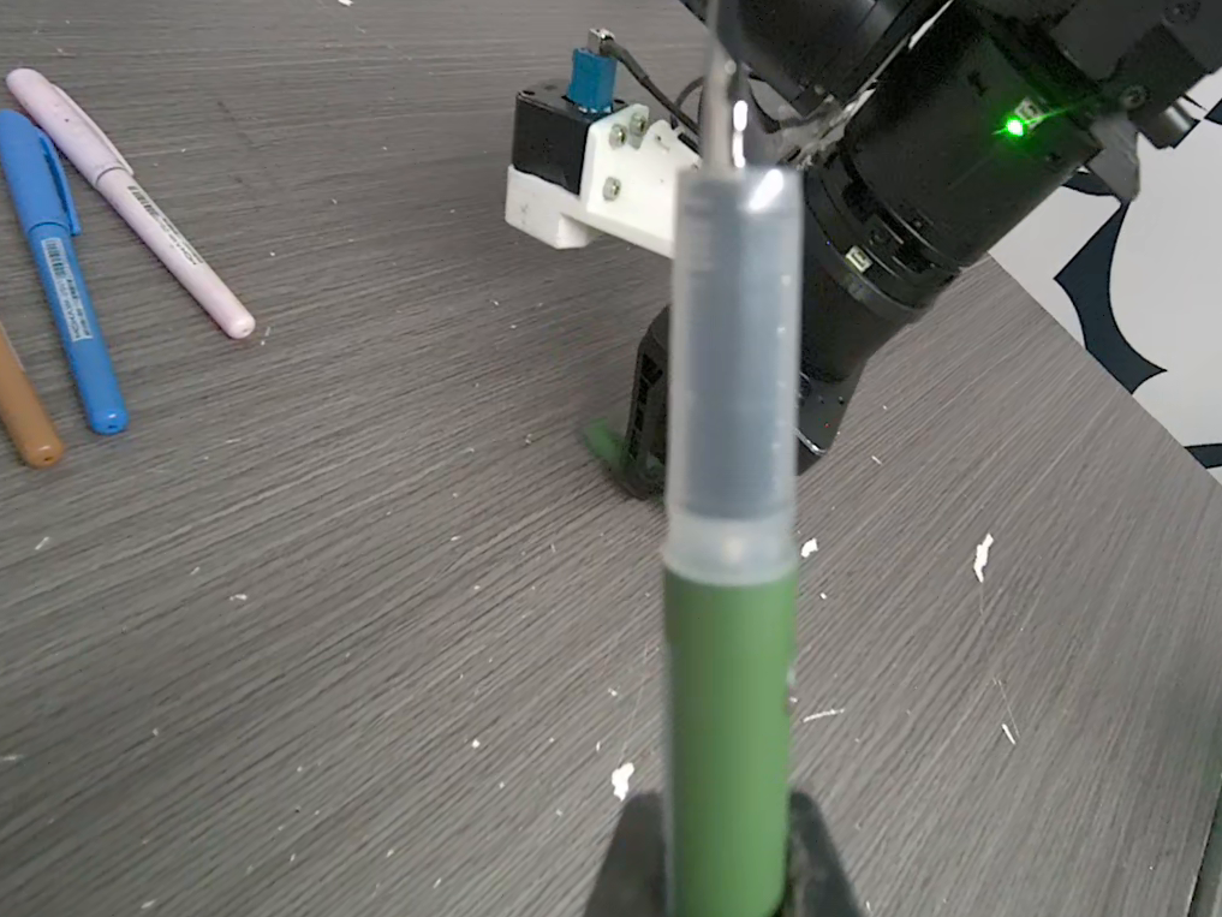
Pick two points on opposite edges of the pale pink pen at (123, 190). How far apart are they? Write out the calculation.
Actual span ≈ 14.1 cm
Edges: (18, 70), (249, 334)
Span in the image = √((249 - 18)² + (334 - 70)²) = 351 px
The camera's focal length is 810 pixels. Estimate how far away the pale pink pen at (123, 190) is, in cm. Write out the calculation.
Distance from the camera = focal length · actual span / span in the image = 810 · 14.1 / 351 = 32.5 cm
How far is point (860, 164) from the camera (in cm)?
23.1
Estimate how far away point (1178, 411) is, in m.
0.686
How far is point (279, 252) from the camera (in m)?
0.336
